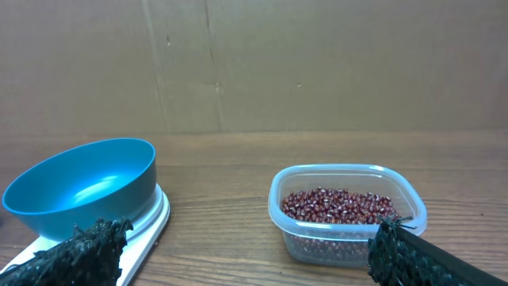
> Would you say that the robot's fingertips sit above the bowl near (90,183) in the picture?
no
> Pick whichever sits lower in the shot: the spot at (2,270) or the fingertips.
the spot at (2,270)
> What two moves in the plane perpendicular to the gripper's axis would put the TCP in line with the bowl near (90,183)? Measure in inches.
left: 9.6 and down: 5.8
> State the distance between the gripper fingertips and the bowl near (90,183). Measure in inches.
14.9
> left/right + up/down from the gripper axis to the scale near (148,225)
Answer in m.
left: 0.133 and down: 0.162
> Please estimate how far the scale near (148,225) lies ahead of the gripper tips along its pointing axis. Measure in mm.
181
